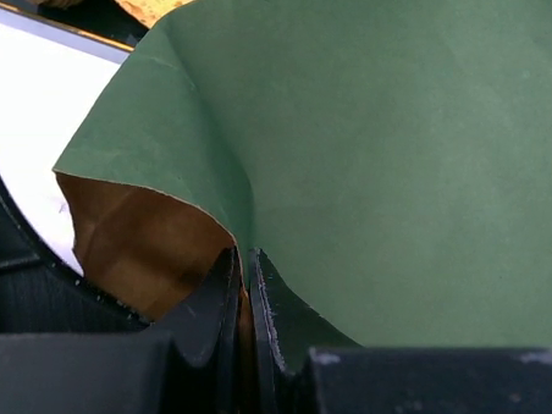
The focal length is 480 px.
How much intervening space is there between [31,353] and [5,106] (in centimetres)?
32.2

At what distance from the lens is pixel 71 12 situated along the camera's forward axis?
306 mm

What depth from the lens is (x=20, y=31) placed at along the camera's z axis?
12.31 inches

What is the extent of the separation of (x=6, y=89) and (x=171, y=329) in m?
0.29

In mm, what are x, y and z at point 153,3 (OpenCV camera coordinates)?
(-75, -125, 284)

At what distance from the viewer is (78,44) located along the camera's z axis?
1.020ft

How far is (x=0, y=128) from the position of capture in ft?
0.98

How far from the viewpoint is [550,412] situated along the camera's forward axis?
33 millimetres

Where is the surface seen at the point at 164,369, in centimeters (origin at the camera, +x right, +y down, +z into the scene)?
(-0.9, 1.4, 4.0)

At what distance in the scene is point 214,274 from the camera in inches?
4.77

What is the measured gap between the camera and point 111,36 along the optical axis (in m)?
0.30

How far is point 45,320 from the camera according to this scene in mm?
136

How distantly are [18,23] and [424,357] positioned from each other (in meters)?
0.36

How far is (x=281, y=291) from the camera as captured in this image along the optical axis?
0.360ft

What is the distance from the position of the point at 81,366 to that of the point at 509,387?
0.03m

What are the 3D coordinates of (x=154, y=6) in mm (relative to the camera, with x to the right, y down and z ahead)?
(-74, -122, 283)
